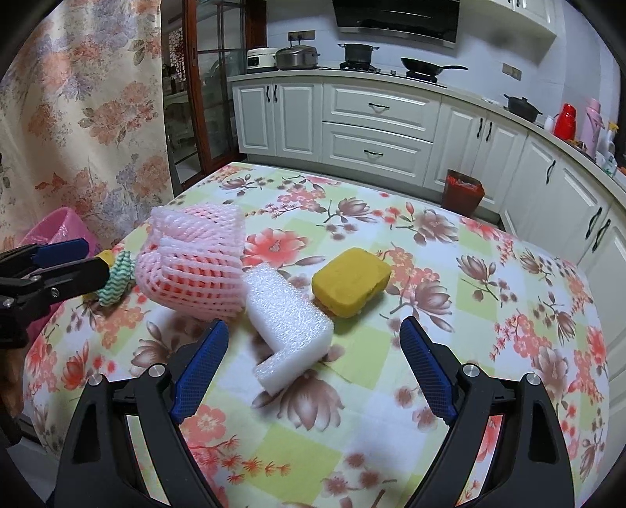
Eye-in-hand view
(1) Estimate the distance from the camera to the green-white cloth at (116,279).
Solution: 207 millimeters
(2) What distance separates the surface at (231,419) from the white L-shaped foam block at (288,324)?
Solution: 93 millimeters
(3) If I'm looking through this camera, how far away is the surface at (375,360)?
Solution: 186 millimeters
(4) which is deeper the white L-shaped foam block at (288,324) or the yellow sponge at (350,283)
Solution: the yellow sponge
(5) Tell me the depth offset from the surface at (231,419) to the surface at (247,177).
Solution: 277 millimeters
